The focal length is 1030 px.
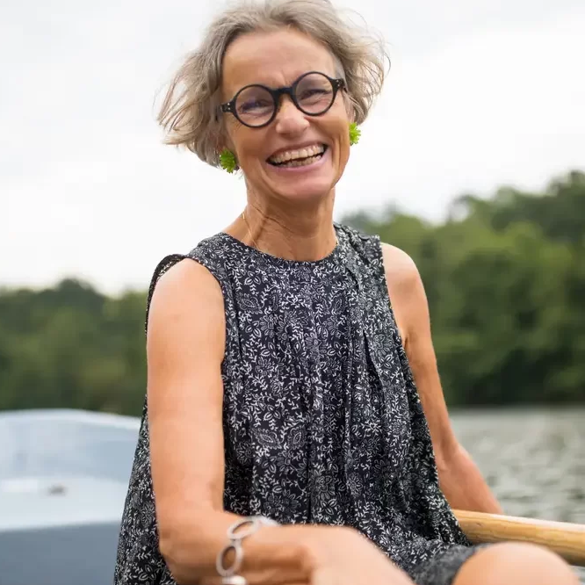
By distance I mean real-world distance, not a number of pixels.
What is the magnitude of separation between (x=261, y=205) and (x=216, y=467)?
47 centimetres

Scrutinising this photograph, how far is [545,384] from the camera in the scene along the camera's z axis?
38.0 m

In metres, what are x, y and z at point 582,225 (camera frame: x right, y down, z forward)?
(12.68, -2.94, 44.67)

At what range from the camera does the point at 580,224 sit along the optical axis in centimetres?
4474

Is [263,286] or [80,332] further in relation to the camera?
[80,332]

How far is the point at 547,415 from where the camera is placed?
109ft

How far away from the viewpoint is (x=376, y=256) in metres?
1.74

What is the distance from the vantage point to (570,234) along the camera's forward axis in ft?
147

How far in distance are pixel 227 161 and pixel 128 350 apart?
1557 inches

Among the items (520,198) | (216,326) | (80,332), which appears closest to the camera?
(216,326)

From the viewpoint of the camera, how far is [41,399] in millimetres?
39303

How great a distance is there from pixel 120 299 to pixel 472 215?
1730cm

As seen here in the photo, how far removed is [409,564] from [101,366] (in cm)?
3932

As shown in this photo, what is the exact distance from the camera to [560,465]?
1688 centimetres

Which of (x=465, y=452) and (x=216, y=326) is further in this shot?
(x=465, y=452)

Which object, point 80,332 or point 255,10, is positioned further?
point 80,332

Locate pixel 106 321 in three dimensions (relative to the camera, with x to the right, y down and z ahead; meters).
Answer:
(-7.55, 1.20, 41.98)

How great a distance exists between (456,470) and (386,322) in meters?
0.29

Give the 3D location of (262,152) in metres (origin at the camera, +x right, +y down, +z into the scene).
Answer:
(-0.05, -0.21, 1.57)

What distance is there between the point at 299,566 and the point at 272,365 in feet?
1.34

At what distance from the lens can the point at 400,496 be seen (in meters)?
1.56

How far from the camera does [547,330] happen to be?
37895 mm

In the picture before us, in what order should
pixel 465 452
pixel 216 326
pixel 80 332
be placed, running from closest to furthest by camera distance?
pixel 216 326
pixel 465 452
pixel 80 332
